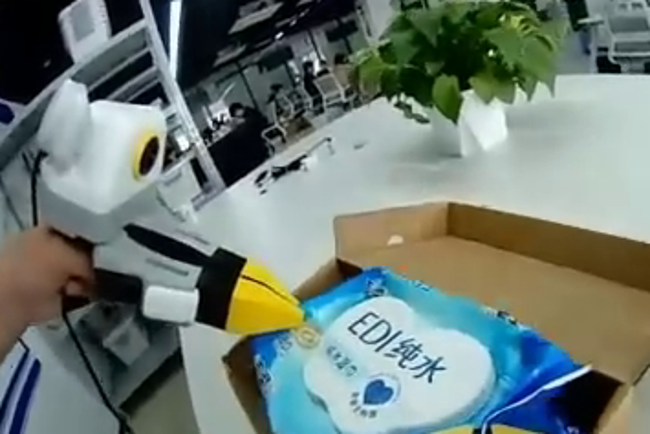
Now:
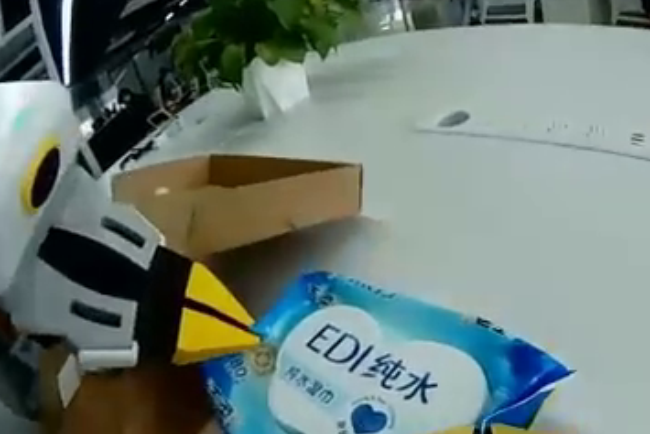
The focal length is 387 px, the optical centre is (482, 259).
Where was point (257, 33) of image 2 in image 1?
[467, 66]
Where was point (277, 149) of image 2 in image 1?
[511, 200]
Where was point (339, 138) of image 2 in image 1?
[594, 200]
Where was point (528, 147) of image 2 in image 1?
out of view
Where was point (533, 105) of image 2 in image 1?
out of view
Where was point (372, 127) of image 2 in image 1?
[628, 192]
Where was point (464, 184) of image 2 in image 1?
out of view
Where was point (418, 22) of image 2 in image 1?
hidden
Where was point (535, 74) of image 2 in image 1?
out of view
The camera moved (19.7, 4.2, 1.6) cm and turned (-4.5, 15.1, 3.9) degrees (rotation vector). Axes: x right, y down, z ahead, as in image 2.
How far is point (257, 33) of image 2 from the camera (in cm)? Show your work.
Match in image 1: (467, 66)
Lens distortion: too large to triangulate
Depth ≈ 50.0 cm
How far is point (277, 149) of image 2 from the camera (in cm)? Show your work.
Match in image 1: (511, 200)
Lens distortion: too large to triangulate
Depth ≈ 49.7 cm
